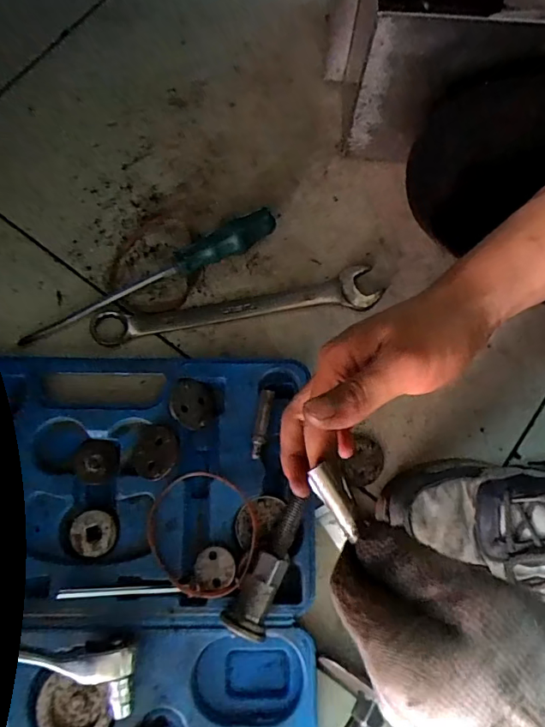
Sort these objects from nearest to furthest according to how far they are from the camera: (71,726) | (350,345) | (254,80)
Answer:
(350,345) → (71,726) → (254,80)

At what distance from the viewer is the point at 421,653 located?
0.634 ft

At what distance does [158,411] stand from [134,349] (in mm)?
72

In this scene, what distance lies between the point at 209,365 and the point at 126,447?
3.69 inches

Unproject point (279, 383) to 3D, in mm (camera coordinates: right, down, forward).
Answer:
(6, 17, 409)

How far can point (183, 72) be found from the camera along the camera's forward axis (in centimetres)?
48.5

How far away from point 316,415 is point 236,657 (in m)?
0.242

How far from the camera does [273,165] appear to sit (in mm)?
479

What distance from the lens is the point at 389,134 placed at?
0.442 metres

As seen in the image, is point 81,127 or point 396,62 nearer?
point 396,62

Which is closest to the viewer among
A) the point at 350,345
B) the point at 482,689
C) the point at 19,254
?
the point at 482,689

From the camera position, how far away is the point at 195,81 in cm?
48.1

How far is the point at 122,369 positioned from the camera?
1.308ft

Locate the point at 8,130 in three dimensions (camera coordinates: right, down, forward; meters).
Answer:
(-0.253, -0.223, 0.467)

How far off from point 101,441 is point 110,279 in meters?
0.150

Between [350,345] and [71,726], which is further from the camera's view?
[71,726]

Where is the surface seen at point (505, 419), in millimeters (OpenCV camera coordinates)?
(202, 49, 423)

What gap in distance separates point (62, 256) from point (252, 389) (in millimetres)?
218

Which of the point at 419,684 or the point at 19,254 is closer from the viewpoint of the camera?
the point at 419,684

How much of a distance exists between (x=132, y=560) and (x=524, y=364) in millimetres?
368

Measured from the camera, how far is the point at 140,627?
35.3 cm

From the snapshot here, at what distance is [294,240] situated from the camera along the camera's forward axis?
458 mm

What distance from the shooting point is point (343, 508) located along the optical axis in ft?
0.792
